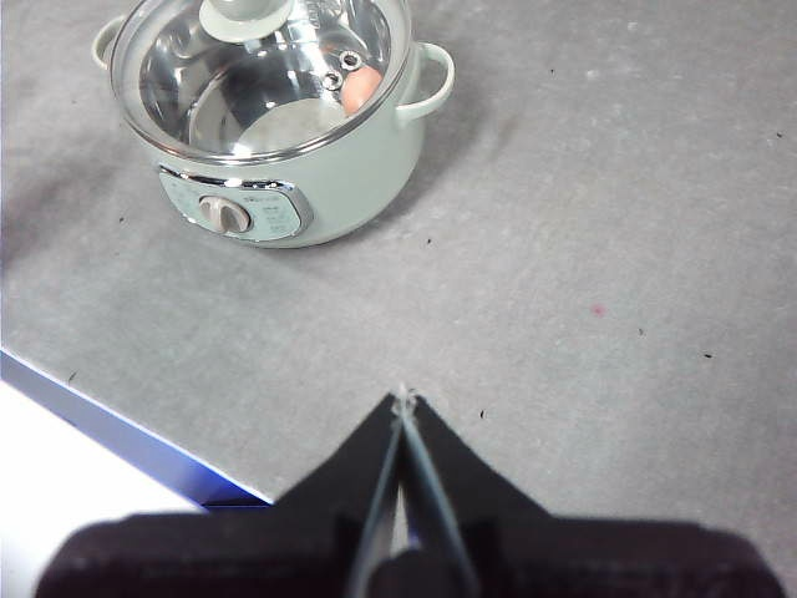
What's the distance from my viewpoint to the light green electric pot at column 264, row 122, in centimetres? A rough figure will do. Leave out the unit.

55

